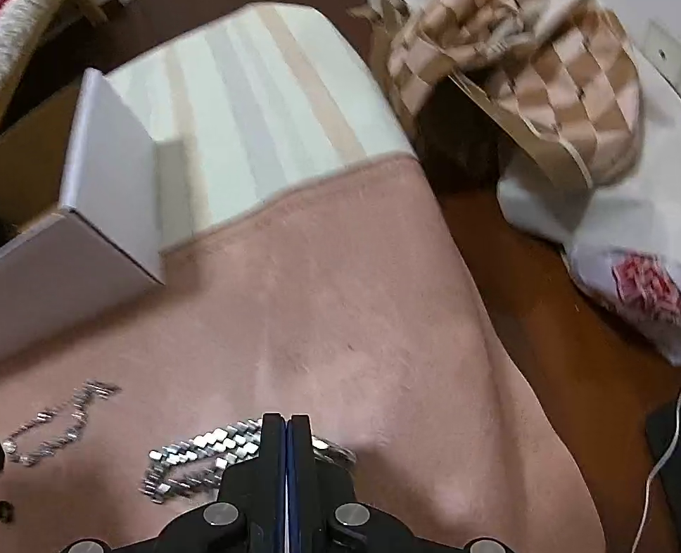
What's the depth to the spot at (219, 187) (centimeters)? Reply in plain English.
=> From the lens, the spot at (219, 187) is about 22.5 centimeters away.
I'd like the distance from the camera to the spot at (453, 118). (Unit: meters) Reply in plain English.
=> The spot at (453, 118) sits 0.603 meters from the camera.
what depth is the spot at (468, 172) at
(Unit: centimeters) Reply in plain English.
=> The distance from the camera to the spot at (468, 172) is 67.5 centimeters.
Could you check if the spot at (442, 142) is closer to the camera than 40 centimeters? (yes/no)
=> no
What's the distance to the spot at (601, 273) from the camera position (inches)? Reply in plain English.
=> The spot at (601, 273) has a depth from the camera of 19.4 inches.
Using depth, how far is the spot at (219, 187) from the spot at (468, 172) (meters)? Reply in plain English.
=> Measured in 3D, the distance from the spot at (219, 187) to the spot at (468, 172) is 0.542 meters.
